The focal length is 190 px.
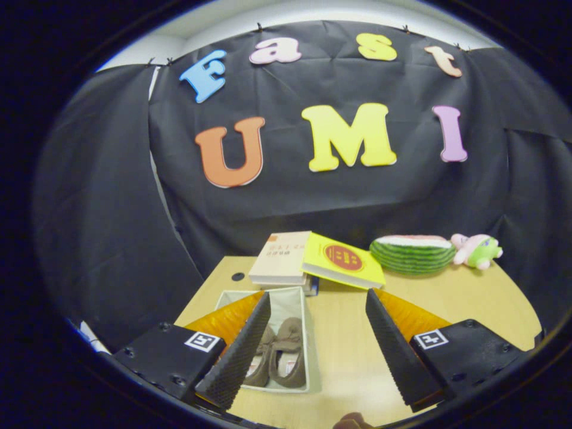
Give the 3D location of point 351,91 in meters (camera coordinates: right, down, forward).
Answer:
(0.246, -0.595, 0.604)

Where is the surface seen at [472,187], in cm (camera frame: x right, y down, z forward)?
(89.5, -15.9, 58.9)

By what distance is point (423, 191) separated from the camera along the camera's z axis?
0.67 metres

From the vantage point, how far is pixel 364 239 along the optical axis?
0.79m

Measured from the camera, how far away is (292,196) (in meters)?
0.80

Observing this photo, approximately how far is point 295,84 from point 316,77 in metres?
0.10

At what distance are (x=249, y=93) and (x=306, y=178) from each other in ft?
1.74

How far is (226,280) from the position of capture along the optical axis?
693 millimetres

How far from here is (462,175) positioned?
59.0 centimetres

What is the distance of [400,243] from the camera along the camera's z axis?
505 mm

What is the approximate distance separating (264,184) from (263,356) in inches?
28.22

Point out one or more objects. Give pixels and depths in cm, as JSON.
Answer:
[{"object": "pale fabric storage box", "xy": [294, 302], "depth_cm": 40.3}, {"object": "watermelon-shaped toy", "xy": [412, 252], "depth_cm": 47.1}, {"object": "yellow book", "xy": [342, 260], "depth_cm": 54.9}, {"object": "wooden table", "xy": [465, 298], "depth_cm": 32.2}, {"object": "pink-green plush", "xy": [475, 249], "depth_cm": 39.8}]

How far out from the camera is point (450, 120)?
1.669ft

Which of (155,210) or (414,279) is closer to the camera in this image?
(414,279)

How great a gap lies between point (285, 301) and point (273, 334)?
13.0 centimetres

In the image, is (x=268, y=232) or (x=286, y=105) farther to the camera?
(x=268, y=232)

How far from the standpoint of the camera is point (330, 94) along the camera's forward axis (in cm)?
62.9

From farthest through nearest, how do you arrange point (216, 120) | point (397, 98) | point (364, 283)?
point (216, 120)
point (397, 98)
point (364, 283)
